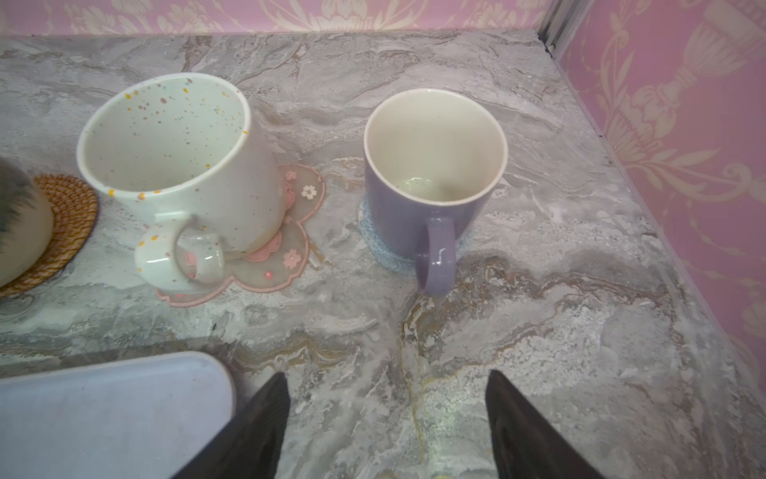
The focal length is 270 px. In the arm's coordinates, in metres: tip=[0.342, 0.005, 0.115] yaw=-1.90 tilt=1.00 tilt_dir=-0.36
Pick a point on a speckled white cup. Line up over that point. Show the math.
Speckled white cup: pixel (171, 147)
Spot straight below the gripper: (378, 396)
Error right in the picture ≈ -0.155 m
Error up in the picture ≈ 0.146 m
Picture right, in the arm's axes = (cos(yaw), sin(yaw)) = (cos(-1.90), sin(-1.90)) = (-0.323, -0.946)
Picture up, in the arm's axes = (-sin(yaw), cos(yaw)) = (0.946, -0.323)
Move = error right · picture right + error up · picture up = -0.155 · (-0.323, -0.946) + 0.146 · (0.946, -0.323) = (0.188, 0.099) m
Goal = tip + move = (0.342, 0.005) + (0.188, 0.099) = (0.530, 0.104) m
Distance to move = √(0.188² + 0.099²) = 0.212 m
Lined up before moving (within 0.02 m)? 0.212 ≥ 0.02, so no
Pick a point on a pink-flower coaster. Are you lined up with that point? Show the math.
Pink-flower coaster: pixel (267, 270)
Spot straight below the gripper: (378, 396)
Error right in the picture ≈ -0.091 m
Error up in the picture ≈ 0.082 m
Picture right, in the arm's axes = (cos(yaw), sin(yaw)) = (cos(-1.90), sin(-1.90)) = (-0.323, -0.946)
Picture up, in the arm's axes = (-sin(yaw), cos(yaw)) = (0.946, -0.323)
Move = error right · picture right + error up · picture up = -0.091 · (-0.323, -0.946) + 0.082 · (0.946, -0.323) = (0.107, 0.060) m
Goal = tip + move = (0.342, 0.005) + (0.107, 0.060) = (0.449, 0.065) m
Distance to move = √(0.107² + 0.060²) = 0.123 m
Lined up (within 0.02 m)? 0.123 ≥ 0.02, so no
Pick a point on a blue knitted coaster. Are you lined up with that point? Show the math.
Blue knitted coaster: pixel (397, 263)
Spot straight below the gripper: (378, 396)
Error right in the picture ≈ 0.014 m
Error up in the picture ≈ 0.088 m
Picture right, in the arm's axes = (cos(yaw), sin(yaw)) = (cos(-1.90), sin(-1.90)) = (-0.323, -0.946)
Picture up, in the arm's axes = (-sin(yaw), cos(yaw)) = (0.946, -0.323)
Move = error right · picture right + error up · picture up = 0.014 · (-0.323, -0.946) + 0.088 · (0.946, -0.323) = (0.079, -0.042) m
Goal = tip + move = (0.342, 0.005) + (0.079, -0.042) = (0.421, -0.037) m
Distance to move = √(0.079² + (-0.042)²) = 0.089 m
Lined up (within 0.02 m)? 0.089 ≥ 0.02, so no
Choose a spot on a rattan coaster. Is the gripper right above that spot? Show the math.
Rattan coaster: pixel (70, 195)
Spot straight below the gripper: (378, 396)
Error right in the picture ≈ -0.276 m
Error up in the picture ≈ 0.142 m
Picture right, in the arm's axes = (cos(yaw), sin(yaw)) = (cos(-1.90), sin(-1.90)) = (-0.323, -0.946)
Picture up, in the arm's axes = (-sin(yaw), cos(yaw)) = (0.946, -0.323)
Move = error right · picture right + error up · picture up = -0.276 · (-0.323, -0.946) + 0.142 · (0.946, -0.323) = (0.223, 0.215) m
Goal = tip + move = (0.342, 0.005) + (0.223, 0.215) = (0.565, 0.220) m
Distance to move = √(0.223² + 0.215²) = 0.310 m
Lined up (within 0.02 m)? 0.310 ≥ 0.02, so no
